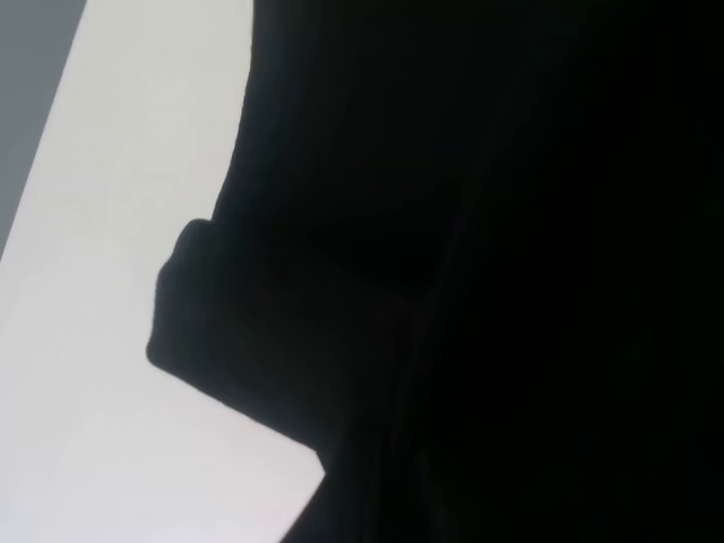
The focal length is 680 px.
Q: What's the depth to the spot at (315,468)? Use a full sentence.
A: In this image, the depth of the spot at (315,468) is roughly 0.172m.
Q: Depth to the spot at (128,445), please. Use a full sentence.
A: From the lens, the spot at (128,445) is about 0.206m away.
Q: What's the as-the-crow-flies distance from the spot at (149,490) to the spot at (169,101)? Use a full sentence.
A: The real-world distance between the spot at (149,490) and the spot at (169,101) is approximately 0.114m.
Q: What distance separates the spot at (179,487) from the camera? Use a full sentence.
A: Along the camera's viewing axis, the spot at (179,487) is 0.195m out.
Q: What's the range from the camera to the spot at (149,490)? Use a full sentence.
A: Along the camera's viewing axis, the spot at (149,490) is 0.201m out.
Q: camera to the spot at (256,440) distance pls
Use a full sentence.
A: By my estimate, the spot at (256,440) is 0.181m from the camera.
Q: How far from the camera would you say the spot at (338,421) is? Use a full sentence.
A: From the lens, the spot at (338,421) is about 0.168m away.
